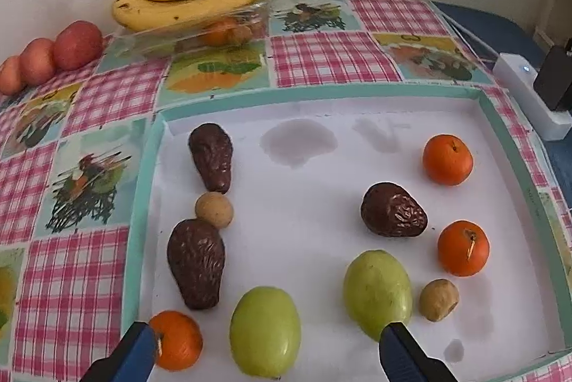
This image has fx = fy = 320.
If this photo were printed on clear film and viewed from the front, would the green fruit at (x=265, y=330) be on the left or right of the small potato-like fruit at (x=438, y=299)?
left

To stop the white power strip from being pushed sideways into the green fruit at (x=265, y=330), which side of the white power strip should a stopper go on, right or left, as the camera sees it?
left

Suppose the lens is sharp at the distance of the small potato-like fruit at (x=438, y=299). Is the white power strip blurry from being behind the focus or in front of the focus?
behind the focus

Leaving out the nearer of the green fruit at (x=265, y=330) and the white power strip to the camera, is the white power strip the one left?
yes

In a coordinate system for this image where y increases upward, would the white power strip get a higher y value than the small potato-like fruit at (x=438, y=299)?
yes

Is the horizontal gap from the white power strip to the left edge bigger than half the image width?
yes

